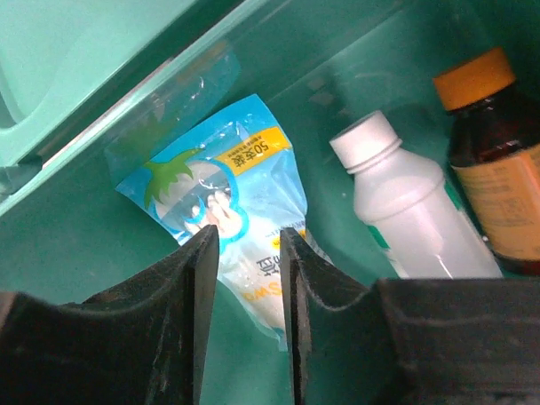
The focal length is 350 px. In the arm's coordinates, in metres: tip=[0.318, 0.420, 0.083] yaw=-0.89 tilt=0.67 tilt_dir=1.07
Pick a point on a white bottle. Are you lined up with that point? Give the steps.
White bottle: pixel (416, 218)
Spot straight below the gripper: (267, 214)
Offset right in the picture: about 0.067 m
Offset up in the picture: about 0.003 m
Picture right, in the arm's axes = (cos(yaw), sin(yaw)) = (cos(-0.89), sin(-0.89)) = (0.629, -0.777)
Picture up, in the arm's axes = (-sin(yaw), cos(yaw)) = (0.777, 0.629)
Move = offset right * picture right + offset up * picture up = 0.067 * (0.629, -0.777) + 0.003 * (0.777, 0.629) = (0.044, -0.050) m
Goal = tip + move = (0.318, 0.420) + (0.044, -0.050) = (0.362, 0.370) m
Length of the move = sqrt(0.044^2 + (-0.050)^2) = 0.067 m
Lined up (within 0.02 m)? 0.067 >= 0.02, so no
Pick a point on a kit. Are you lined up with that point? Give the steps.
Kit: pixel (78, 245)
Spot straight below the gripper: (267, 214)
Offset right in the picture: about -0.078 m
Offset up in the picture: about -0.011 m
Picture right, in the arm's axes = (cos(yaw), sin(yaw)) = (cos(-0.89), sin(-0.89)) = (0.629, -0.777)
Picture up, in the arm's axes = (-sin(yaw), cos(yaw)) = (0.777, 0.629)
Move = offset right * picture right + offset up * picture up = -0.078 * (0.629, -0.777) + (-0.011) * (0.777, 0.629) = (-0.058, 0.054) m
Goal = tip + move = (0.318, 0.420) + (-0.058, 0.054) = (0.260, 0.474) m
Length of the move = sqrt((-0.058)^2 + 0.054^2) = 0.079 m
Lined up (within 0.02 m)? 0.079 >= 0.02, so no
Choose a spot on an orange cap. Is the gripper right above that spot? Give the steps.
Orange cap: pixel (476, 80)
Spot straight below the gripper: (267, 214)
Offset right in the picture: about 0.084 m
Offset up in the picture: about 0.062 m
Picture right, in the arm's axes = (cos(yaw), sin(yaw)) = (cos(-0.89), sin(-0.89)) = (0.629, -0.777)
Picture up, in the arm's axes = (-sin(yaw), cos(yaw)) = (0.777, 0.629)
Move = offset right * picture right + offset up * picture up = 0.084 * (0.629, -0.777) + 0.062 * (0.777, 0.629) = (0.101, -0.026) m
Goal = tip + move = (0.318, 0.420) + (0.101, -0.026) = (0.419, 0.394) m
Length of the move = sqrt(0.101^2 + (-0.026)^2) = 0.104 m
Lined up (within 0.02 m)? 0.104 >= 0.02, so no
